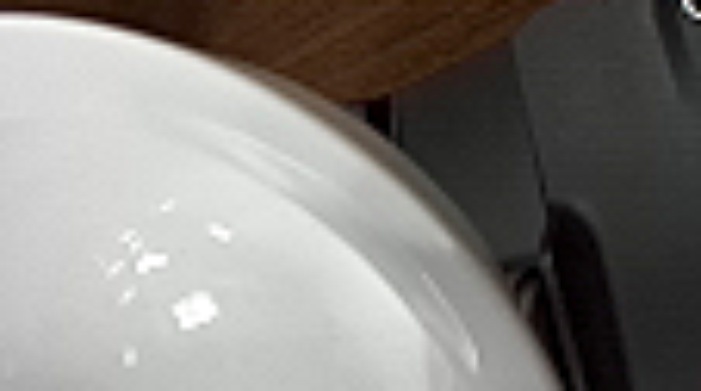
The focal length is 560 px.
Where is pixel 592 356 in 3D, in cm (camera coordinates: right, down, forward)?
(18.7, 12.5, 42.0)

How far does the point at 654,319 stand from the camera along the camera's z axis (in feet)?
1.314

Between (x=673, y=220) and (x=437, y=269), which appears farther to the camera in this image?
(x=673, y=220)

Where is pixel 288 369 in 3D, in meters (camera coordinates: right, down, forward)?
(-0.015, 0.044, 0.146)

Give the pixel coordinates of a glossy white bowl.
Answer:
[145,282]

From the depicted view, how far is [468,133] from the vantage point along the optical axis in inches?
23.30

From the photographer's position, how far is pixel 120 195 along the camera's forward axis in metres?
0.144

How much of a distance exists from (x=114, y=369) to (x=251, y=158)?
0.244 ft

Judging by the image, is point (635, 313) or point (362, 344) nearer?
point (362, 344)

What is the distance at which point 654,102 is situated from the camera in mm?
425

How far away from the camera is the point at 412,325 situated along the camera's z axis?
13.6 centimetres

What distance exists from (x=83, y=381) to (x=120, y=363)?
0.47 inches

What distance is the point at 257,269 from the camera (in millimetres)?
143

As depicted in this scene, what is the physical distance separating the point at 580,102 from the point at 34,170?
0.430 m

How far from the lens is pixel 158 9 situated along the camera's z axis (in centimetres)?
116.3

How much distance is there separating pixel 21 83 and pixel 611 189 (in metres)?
0.419

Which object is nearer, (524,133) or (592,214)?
(592,214)

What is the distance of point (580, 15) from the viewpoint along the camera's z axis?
1.563 feet
